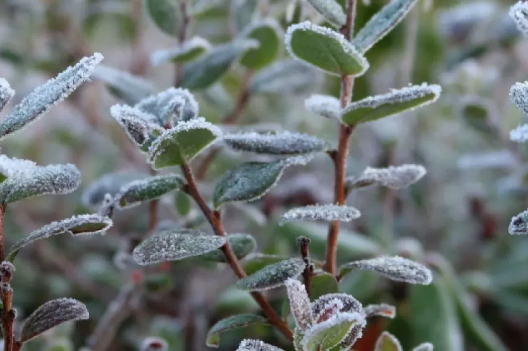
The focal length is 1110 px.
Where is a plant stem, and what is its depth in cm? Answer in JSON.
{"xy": [229, 250], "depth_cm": 24.2}
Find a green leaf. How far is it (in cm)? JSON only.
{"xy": [390, 103], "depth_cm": 22.1}
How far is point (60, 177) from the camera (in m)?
0.223
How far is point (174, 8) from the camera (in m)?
0.311
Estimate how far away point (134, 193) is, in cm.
24.2
